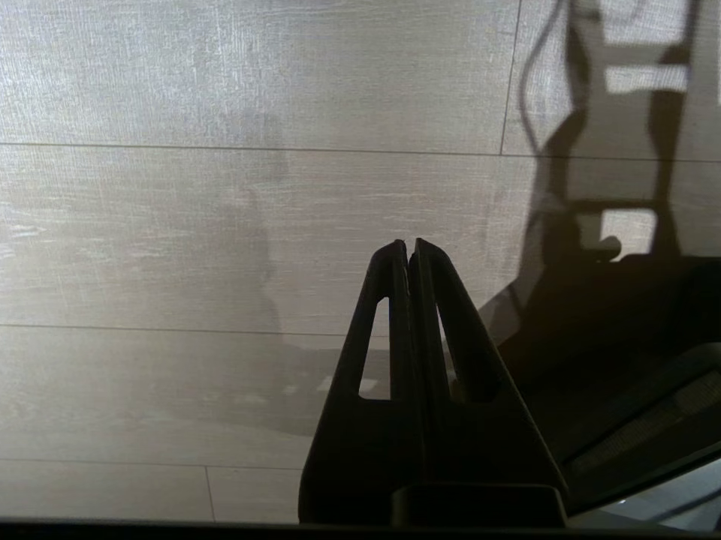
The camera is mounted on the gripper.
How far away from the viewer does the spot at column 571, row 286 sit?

~49.3 centimeters

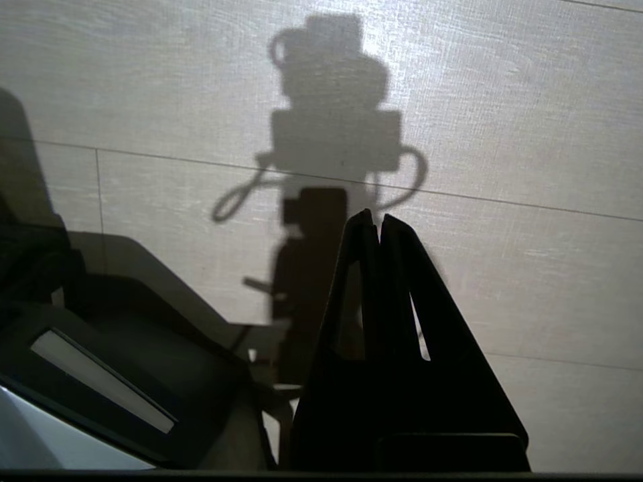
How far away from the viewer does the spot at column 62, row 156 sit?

~45.9 centimeters

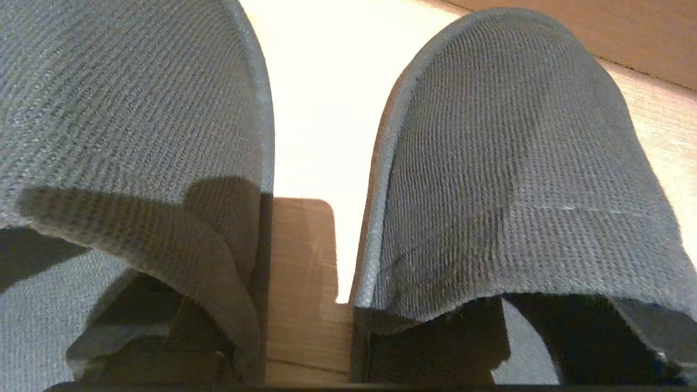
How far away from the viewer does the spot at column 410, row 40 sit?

~16.2 centimeters

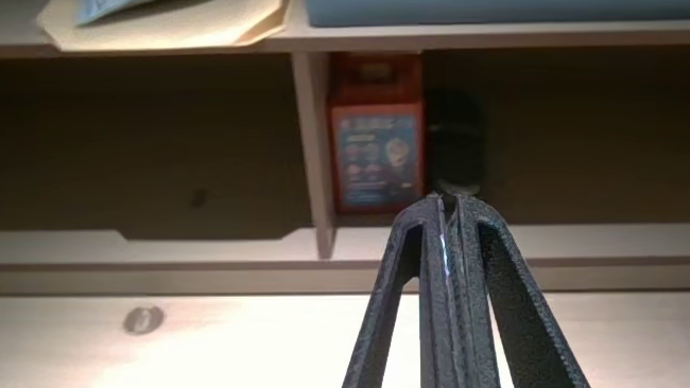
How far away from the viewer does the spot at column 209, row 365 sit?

~97.9 centimeters

